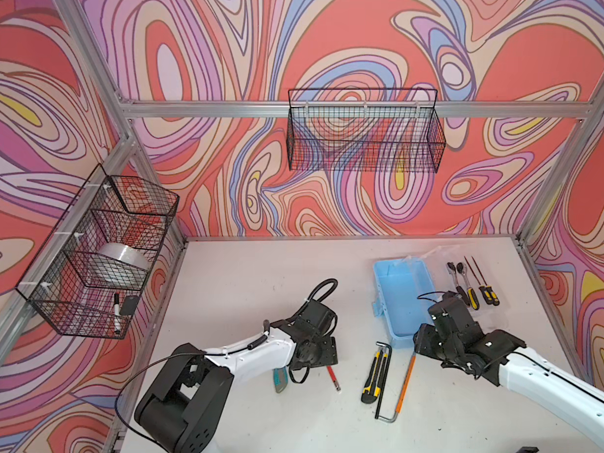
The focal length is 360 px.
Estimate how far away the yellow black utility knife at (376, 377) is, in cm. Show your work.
Real size ≈ 13.8 cm
Edge pixels: (368, 403), (383, 351)
Size in pixels = √((383 - 368)² + (403 - 351)²) = 54 px
Depth = focal length · real size / size in pixels = 360 · 13.8 / 54 = 92.0 cm
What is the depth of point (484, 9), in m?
0.790
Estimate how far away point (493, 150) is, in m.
1.050
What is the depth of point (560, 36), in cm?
82.5
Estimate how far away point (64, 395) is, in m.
0.737
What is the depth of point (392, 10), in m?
0.790
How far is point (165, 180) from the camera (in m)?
1.080
